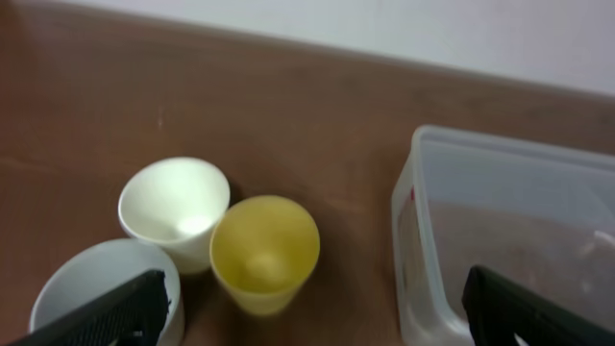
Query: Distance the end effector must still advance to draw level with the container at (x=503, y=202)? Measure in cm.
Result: 23.7 centimetres forward.
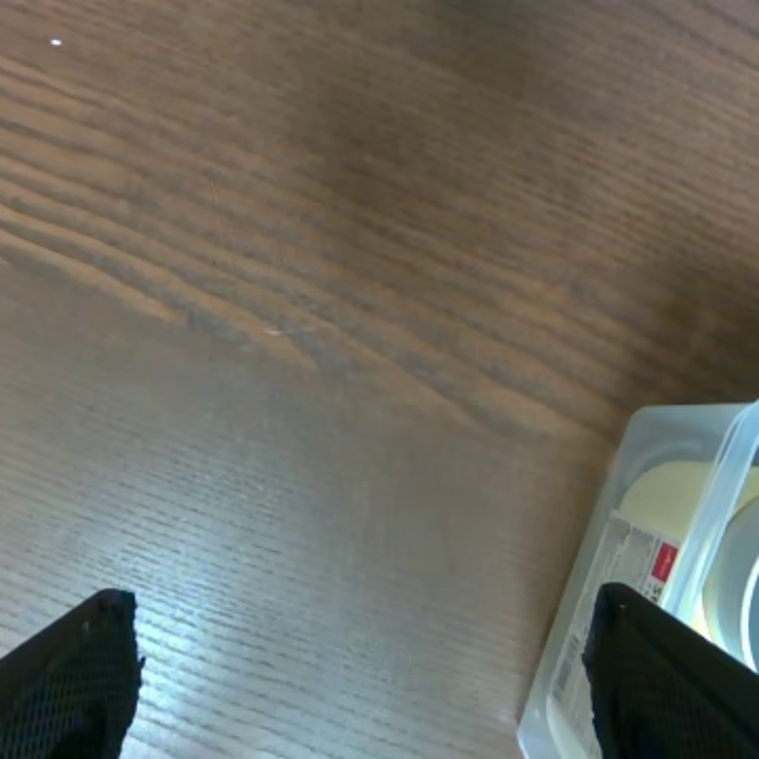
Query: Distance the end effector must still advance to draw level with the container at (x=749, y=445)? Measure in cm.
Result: 10.6 centimetres forward.
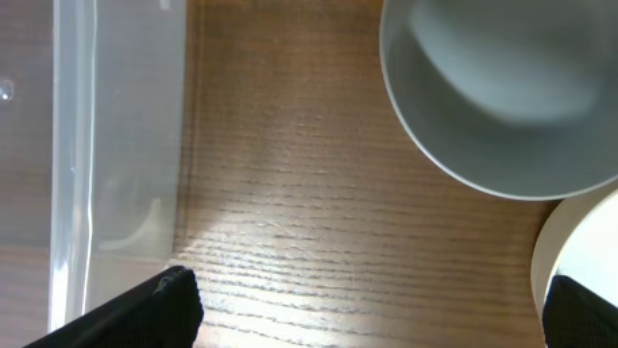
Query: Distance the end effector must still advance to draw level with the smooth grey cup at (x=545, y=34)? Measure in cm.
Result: 13.6 centimetres forward.
